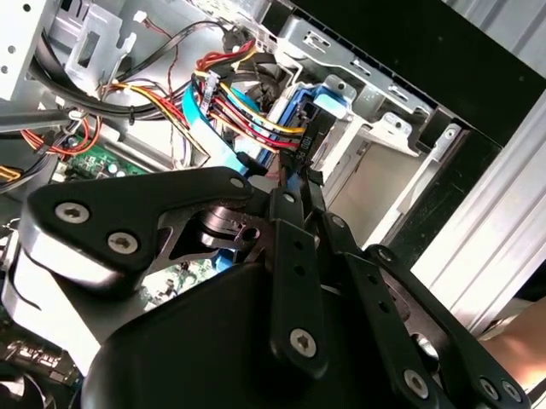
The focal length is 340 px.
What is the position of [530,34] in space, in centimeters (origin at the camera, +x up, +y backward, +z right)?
(15.9, -31.5, 24.4)

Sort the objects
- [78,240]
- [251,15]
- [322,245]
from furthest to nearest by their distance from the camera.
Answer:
1. [251,15]
2. [322,245]
3. [78,240]

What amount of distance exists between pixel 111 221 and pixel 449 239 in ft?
1.253

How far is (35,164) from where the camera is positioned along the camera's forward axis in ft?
1.009

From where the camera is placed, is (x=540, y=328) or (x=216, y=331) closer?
(x=216, y=331)

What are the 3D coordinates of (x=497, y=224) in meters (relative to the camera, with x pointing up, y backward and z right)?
(-0.024, -0.369, 0.250)

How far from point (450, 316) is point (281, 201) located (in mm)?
64

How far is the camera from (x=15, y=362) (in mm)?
342

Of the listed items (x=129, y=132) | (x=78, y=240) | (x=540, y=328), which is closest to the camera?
(x=78, y=240)

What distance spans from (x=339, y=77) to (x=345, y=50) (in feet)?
0.053

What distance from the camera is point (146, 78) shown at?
1.011 ft

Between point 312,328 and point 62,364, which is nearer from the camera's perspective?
point 312,328

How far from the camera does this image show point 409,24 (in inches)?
5.82

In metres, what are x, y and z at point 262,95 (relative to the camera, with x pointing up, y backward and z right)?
(0.087, -0.274, -0.008)

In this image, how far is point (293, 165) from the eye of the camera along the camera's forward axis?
0.513 ft

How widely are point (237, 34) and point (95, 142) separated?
0.573 ft

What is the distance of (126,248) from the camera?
6.8 centimetres

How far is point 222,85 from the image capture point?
0.160 meters

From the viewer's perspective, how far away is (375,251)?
12.3 centimetres

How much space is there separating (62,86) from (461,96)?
0.780ft

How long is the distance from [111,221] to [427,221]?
154 mm

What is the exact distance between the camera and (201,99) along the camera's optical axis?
0.163 metres
